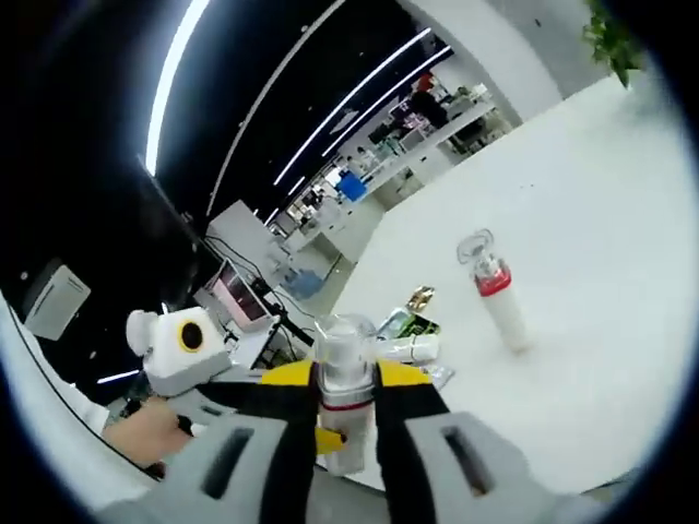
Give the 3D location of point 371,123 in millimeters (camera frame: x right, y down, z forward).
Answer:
(619, -3472, 5071)

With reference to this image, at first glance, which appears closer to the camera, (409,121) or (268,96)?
(268,96)

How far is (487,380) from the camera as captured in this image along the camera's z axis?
0.221 metres

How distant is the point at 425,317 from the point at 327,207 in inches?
119.25

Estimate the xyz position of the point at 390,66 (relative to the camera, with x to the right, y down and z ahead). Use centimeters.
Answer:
(101.1, -458.3, 387.8)

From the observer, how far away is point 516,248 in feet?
1.109

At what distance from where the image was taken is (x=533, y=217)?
1.119 feet

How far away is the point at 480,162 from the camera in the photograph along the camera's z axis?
758 millimetres

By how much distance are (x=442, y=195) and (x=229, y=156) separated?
342.0 centimetres

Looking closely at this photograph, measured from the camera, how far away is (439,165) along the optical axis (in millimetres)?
2052

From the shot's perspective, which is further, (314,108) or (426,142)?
(314,108)

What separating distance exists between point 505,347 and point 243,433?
1.019ft

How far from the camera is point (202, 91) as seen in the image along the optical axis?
1540 mm

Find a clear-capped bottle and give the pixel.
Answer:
[344, 378]

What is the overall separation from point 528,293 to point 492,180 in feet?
1.548

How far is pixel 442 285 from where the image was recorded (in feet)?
1.450

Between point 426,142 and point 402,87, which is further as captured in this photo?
point 402,87

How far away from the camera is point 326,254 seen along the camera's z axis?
4.117m
